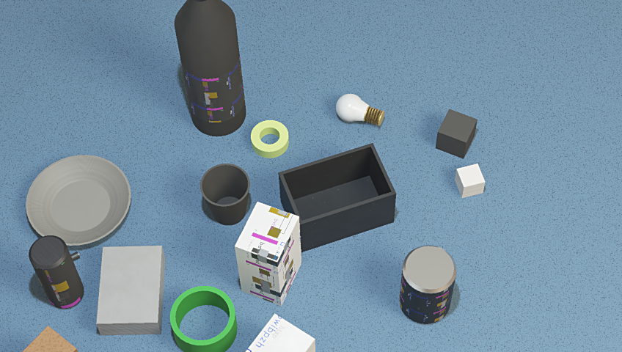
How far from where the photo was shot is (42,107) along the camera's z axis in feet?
6.268

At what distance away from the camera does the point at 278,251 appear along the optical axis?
5.274 ft

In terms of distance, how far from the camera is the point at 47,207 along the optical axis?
71.08 inches

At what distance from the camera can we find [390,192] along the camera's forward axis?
1.717 m

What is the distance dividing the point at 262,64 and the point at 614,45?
0.580 meters

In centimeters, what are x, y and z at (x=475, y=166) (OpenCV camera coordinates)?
(24.9, -1.4, 179.8)

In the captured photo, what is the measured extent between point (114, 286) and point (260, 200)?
0.865 ft

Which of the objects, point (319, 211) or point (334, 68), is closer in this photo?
point (319, 211)

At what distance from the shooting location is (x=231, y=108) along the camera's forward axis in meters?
1.823

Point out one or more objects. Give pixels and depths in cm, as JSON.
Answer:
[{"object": "block", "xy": [456, 133], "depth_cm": 181.3}, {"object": "bulb", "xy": [357, 110], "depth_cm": 185.3}]

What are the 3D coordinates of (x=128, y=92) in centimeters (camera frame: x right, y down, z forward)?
(-29.5, -13.5, 192.2)

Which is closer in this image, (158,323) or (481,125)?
(158,323)

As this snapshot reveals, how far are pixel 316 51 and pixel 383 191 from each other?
0.315 metres

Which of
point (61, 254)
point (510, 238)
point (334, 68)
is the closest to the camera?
point (61, 254)

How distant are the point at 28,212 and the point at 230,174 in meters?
0.310

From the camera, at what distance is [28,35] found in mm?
1987

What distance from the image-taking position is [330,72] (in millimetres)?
1935

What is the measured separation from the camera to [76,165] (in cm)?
183.2
